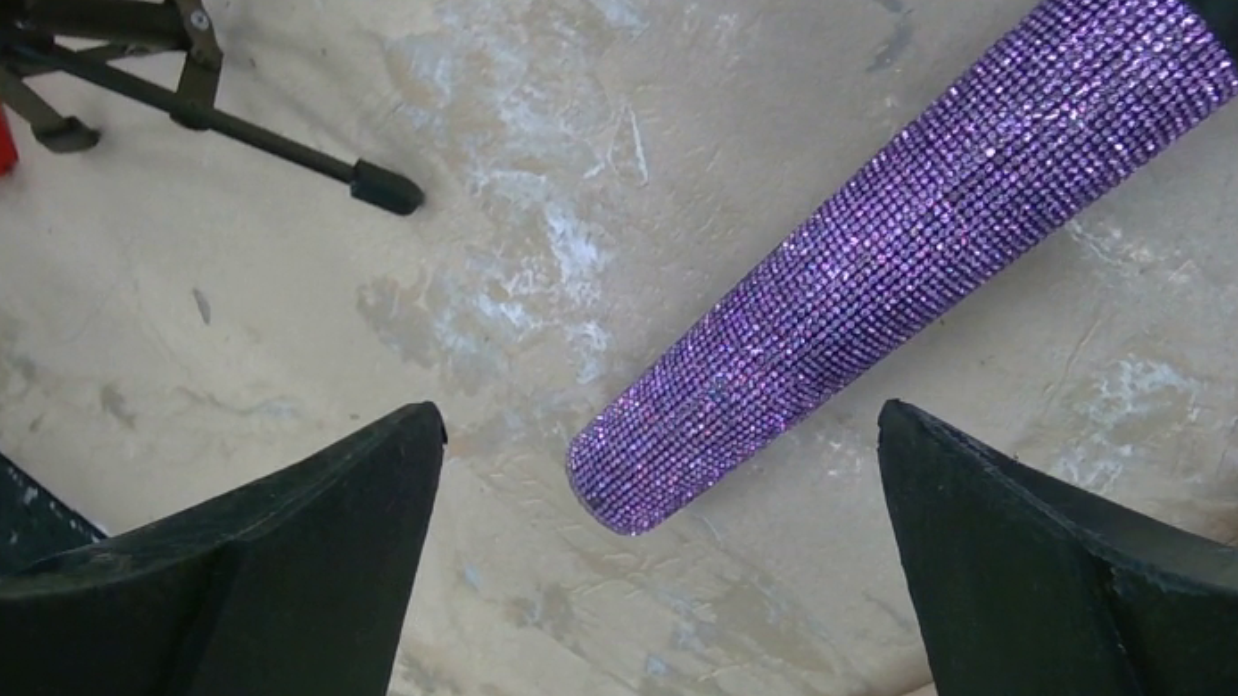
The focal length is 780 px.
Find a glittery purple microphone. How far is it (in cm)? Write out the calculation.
Position in the image: (946, 229)
Edges: (927, 105), (1030, 248)
Size in the image = sqrt((1030 - 927)^2 + (248 - 105)^2) = 176 px
Actual size: about 3.9 cm
Depth = focal length * actual size / size in the image = 780 * 3.9 / 176 = 17.3 cm
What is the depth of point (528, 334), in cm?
25.6
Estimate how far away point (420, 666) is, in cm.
30.7
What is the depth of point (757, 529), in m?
0.243
